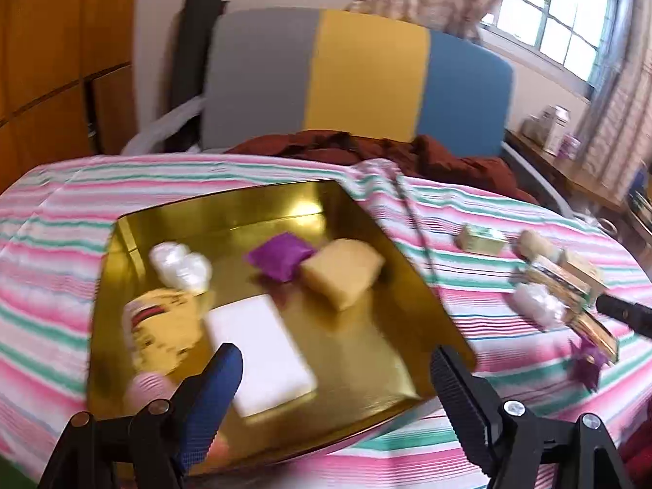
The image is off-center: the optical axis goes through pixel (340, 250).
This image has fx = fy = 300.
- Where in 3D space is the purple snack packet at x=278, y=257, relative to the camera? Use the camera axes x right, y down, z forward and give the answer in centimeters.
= (-5.4, -0.7, 28.4)
